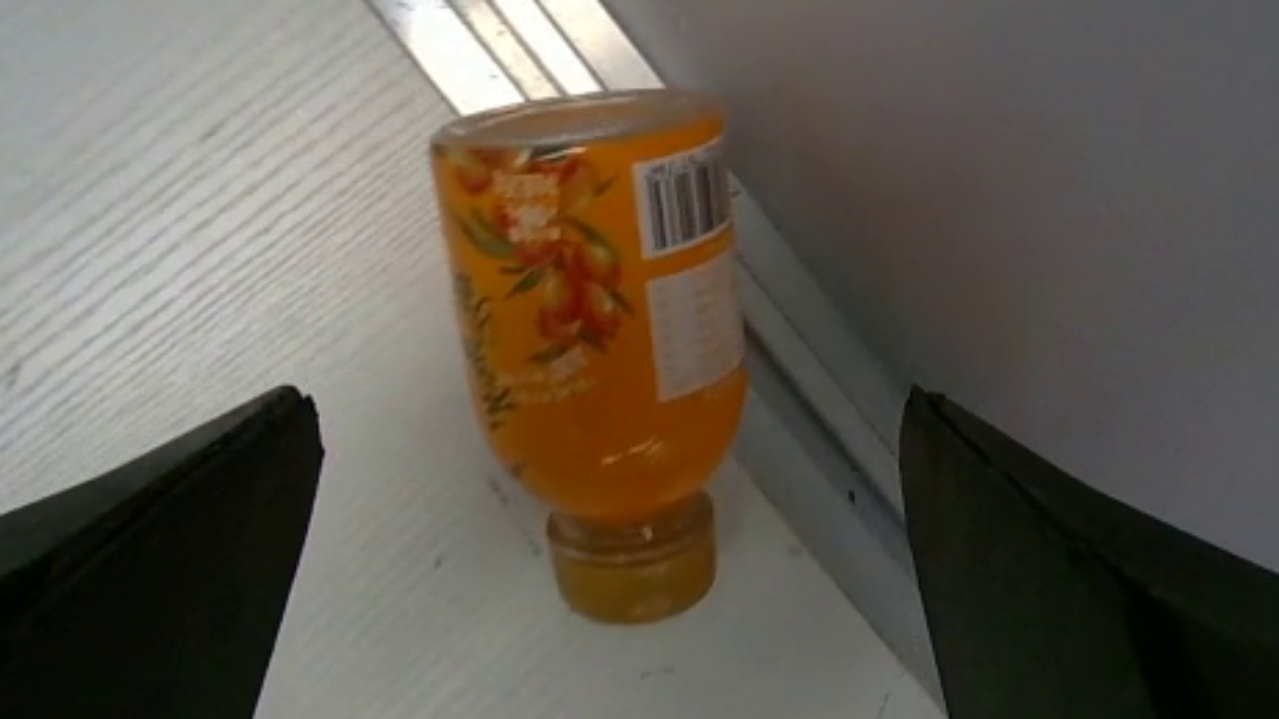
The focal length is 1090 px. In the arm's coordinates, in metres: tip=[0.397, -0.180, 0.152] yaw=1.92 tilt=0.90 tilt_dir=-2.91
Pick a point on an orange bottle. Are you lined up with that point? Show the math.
Orange bottle: pixel (586, 204)
Going straight down, the gripper lands at: (569, 379)
Gap right in the picture ≈ 0.002 m
Gap up in the picture ≈ 0.035 m
Picture right, in the arm's axes = (cos(yaw), sin(yaw)) = (cos(1.92), sin(1.92)) = (-0.342, 0.940)
Picture up, in the arm's axes = (-sin(yaw), cos(yaw)) = (-0.940, -0.342)
Move = gap right · picture right + gap up · picture up = 0.002 · (-0.342, 0.940) + 0.035 · (-0.940, -0.342) = (-0.034, -0.010) m
New position = tip + move = (0.397, -0.180) + (-0.034, -0.010) = (0.363, -0.190) m
Distance to move = √((-0.034)² + (-0.010)²) = 0.035 m
Lined up (within 0.02 m)? 0.035 ≥ 0.02, so no
